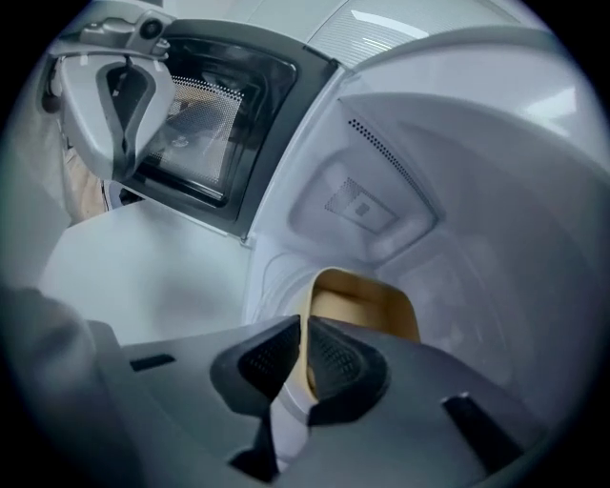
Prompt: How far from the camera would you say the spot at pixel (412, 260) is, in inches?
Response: Approx. 9.5 inches.

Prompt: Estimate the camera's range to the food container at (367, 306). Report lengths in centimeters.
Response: Approx. 16.1 centimeters.

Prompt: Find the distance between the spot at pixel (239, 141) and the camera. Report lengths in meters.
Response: Approx. 0.122 meters.

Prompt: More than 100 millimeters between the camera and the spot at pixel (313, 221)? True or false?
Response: True.

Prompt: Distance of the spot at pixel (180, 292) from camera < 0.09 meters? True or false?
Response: False.

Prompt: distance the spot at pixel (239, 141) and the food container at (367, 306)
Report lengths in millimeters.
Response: Approx. 236 millimeters.

